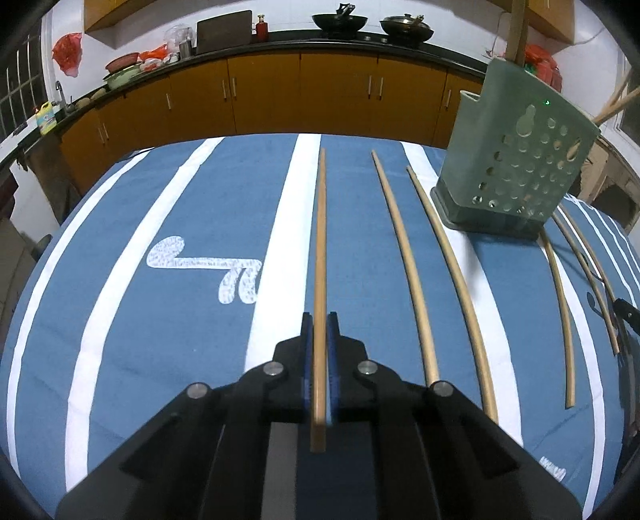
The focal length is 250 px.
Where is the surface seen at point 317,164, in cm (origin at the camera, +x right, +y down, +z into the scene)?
(-0.2, -10.0, 24.1)

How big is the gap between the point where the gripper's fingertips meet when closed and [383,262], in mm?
63

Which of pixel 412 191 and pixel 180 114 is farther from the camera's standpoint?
pixel 180 114

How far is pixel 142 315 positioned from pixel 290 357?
4.46 inches

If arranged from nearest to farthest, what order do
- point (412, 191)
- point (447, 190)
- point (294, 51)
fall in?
point (447, 190)
point (412, 191)
point (294, 51)

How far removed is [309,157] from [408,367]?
224mm

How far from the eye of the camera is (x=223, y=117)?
116.1 centimetres

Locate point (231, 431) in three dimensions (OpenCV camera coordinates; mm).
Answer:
(-22, 43, 48)

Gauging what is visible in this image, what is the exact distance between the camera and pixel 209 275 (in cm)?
15.1

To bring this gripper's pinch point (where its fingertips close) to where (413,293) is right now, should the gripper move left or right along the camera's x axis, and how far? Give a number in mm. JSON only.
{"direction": "right", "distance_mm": 58}

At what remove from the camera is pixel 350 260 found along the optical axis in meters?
0.162

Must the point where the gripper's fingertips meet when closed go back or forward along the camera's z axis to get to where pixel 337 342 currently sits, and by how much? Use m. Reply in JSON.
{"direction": "back", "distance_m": 0.035}

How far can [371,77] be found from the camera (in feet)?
3.172

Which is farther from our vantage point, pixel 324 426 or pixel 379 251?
pixel 379 251

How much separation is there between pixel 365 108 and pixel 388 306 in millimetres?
1304

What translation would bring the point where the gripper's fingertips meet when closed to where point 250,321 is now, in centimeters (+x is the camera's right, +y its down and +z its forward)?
(-3.9, -0.1, 0.2)

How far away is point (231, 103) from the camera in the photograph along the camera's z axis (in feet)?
3.587

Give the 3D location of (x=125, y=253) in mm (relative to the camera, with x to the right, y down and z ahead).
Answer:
(-165, -6, 160)

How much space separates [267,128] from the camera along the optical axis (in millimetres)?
1234

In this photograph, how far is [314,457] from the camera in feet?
0.287

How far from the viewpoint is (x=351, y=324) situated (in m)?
0.133

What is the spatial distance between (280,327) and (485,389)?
12.4 centimetres

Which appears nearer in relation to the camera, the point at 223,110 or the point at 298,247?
the point at 298,247

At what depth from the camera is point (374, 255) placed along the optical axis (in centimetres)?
16.6

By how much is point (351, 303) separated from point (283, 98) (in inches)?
51.68

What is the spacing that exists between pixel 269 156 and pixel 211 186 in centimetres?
7.5

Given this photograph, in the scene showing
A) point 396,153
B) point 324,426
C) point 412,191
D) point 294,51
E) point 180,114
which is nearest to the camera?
point 324,426
